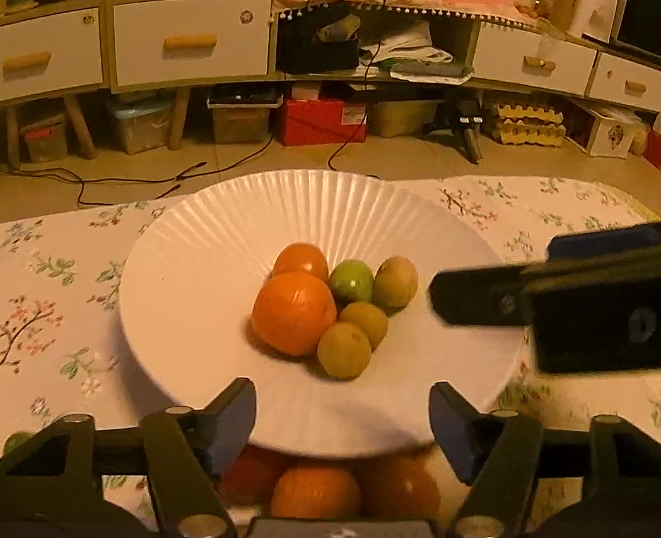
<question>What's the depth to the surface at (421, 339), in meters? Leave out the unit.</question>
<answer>0.246</answer>
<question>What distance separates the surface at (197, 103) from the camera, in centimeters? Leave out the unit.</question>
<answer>111.7</answer>
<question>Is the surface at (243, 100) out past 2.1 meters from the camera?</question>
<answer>no</answer>
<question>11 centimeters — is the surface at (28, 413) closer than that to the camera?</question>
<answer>no</answer>
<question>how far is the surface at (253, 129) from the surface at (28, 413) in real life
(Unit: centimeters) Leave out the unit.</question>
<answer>104.9</answer>
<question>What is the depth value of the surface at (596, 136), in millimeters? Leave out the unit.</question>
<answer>1375</answer>
